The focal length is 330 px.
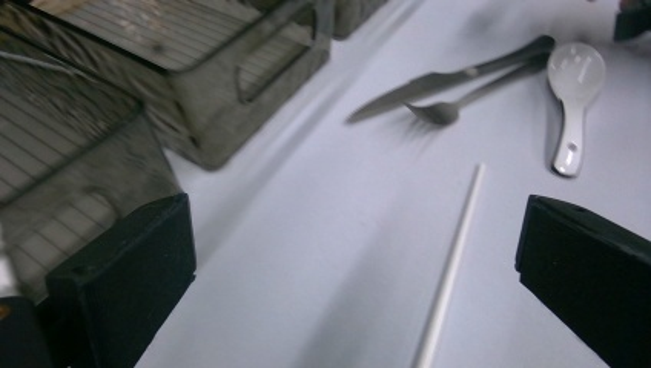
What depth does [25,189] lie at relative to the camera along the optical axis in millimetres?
114

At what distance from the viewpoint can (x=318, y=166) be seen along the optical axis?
222 mm

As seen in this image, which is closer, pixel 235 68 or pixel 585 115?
pixel 235 68

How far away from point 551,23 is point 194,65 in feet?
1.180

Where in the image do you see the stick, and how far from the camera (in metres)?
(452,259), 0.190 metres

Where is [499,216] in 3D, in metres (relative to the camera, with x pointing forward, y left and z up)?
(0.207, -0.109, -0.020)

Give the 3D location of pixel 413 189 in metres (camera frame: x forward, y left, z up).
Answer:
(0.215, -0.057, -0.003)

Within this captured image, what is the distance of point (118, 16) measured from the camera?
305 millimetres

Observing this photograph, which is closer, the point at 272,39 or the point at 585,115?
the point at 272,39

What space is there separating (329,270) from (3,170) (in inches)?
8.27

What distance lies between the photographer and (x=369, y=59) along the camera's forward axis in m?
0.289

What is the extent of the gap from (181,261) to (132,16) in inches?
12.55

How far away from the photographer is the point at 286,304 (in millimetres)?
172

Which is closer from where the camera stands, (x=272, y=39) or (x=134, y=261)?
(x=134, y=261)

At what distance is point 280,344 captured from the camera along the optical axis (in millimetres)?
161

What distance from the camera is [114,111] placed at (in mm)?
162

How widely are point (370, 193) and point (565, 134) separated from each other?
14.8 centimetres

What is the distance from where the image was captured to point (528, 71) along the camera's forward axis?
0.944ft
